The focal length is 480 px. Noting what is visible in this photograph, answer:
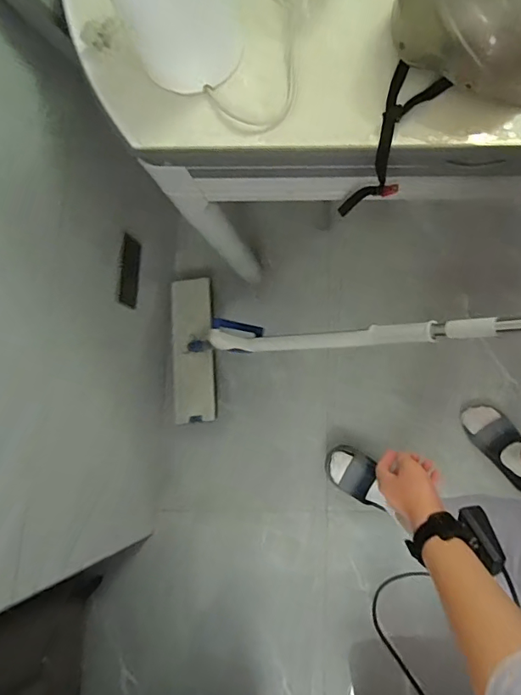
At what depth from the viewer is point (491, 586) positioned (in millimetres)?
417

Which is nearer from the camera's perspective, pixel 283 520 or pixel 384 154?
pixel 384 154

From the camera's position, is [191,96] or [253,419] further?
[253,419]

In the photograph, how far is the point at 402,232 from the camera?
135.7cm

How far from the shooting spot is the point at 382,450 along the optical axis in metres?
1.398

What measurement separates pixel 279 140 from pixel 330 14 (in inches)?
9.14

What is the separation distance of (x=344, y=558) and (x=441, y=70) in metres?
1.179

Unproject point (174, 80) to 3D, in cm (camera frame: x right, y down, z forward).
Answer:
(-11.1, -38.5, 72.0)

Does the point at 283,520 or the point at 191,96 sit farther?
the point at 283,520

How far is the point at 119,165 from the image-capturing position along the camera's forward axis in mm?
1239

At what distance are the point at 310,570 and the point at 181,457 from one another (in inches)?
18.71

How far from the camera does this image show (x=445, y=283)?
1.376 metres

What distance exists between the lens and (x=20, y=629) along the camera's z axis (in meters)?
1.251

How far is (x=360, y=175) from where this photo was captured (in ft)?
2.503

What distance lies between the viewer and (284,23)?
0.740 m

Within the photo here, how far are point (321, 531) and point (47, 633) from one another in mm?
694

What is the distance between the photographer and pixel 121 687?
1.339 m

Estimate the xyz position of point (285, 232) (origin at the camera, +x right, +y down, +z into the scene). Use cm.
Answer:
(9.6, -34.2, 143.7)

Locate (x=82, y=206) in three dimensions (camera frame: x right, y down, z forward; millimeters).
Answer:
(-405, -344, 1272)

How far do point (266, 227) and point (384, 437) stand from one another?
71.9 centimetres

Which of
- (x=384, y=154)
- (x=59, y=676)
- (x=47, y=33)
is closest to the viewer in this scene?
(x=384, y=154)

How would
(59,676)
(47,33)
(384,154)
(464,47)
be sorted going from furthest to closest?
(59,676) → (47,33) → (384,154) → (464,47)

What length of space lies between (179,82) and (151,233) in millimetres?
691
